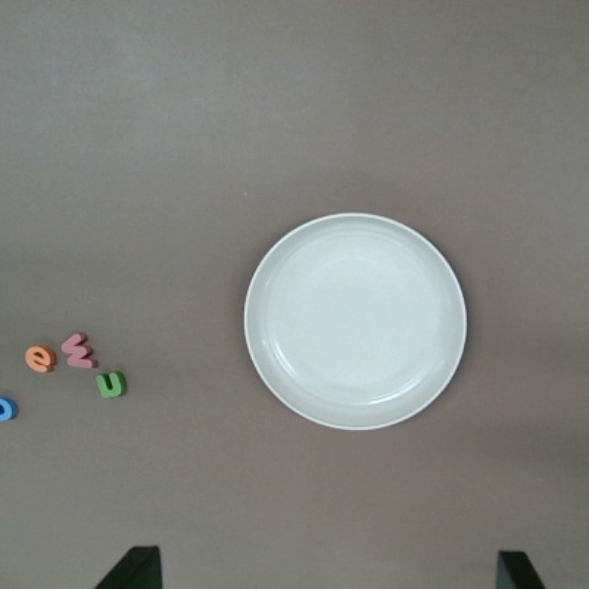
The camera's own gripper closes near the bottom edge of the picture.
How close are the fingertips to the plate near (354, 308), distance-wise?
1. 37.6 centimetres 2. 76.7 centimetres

1

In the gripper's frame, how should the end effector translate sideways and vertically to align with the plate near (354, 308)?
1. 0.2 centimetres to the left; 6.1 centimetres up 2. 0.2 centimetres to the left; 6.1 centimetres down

1

